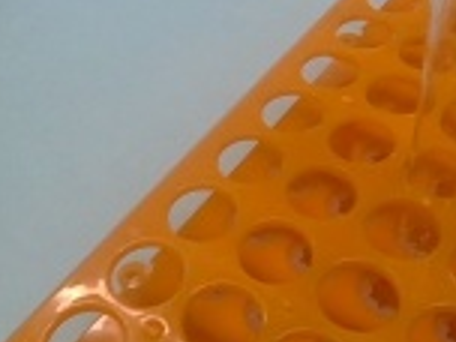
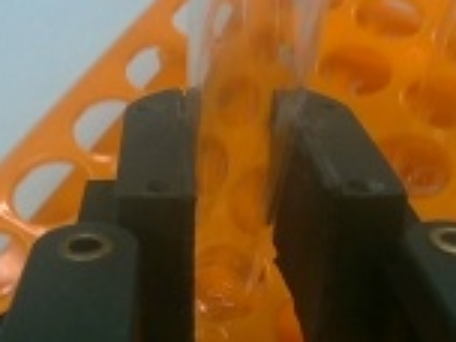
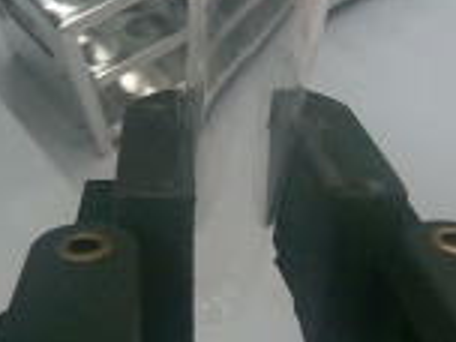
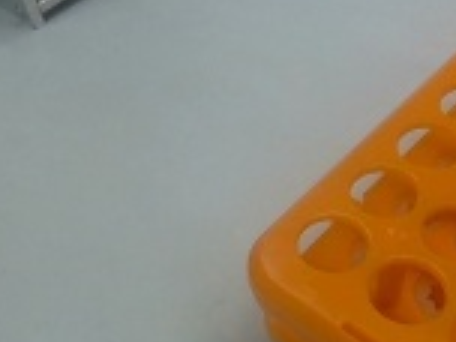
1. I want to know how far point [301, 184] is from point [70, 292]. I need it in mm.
95
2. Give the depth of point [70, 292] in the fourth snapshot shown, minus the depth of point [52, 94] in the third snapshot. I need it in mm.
-71
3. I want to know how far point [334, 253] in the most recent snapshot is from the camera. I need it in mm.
175
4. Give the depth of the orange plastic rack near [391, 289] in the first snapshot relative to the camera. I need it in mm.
154
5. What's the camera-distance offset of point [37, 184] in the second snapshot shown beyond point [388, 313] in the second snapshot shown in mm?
73
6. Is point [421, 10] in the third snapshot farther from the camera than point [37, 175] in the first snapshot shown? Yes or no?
Yes
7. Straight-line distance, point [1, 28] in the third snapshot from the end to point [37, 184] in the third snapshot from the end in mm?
125
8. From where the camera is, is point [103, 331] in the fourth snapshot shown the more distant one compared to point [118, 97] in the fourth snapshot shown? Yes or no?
No
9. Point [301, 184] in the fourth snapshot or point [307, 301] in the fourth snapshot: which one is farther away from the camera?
point [301, 184] in the fourth snapshot
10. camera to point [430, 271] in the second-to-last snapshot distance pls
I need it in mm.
71
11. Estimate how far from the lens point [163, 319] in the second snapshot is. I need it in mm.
81
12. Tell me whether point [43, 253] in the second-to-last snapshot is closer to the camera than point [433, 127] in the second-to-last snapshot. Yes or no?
Yes
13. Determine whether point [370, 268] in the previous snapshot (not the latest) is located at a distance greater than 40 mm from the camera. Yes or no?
Yes
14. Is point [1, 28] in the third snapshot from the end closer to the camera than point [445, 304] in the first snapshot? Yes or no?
No
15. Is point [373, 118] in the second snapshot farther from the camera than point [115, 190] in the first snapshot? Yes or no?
No
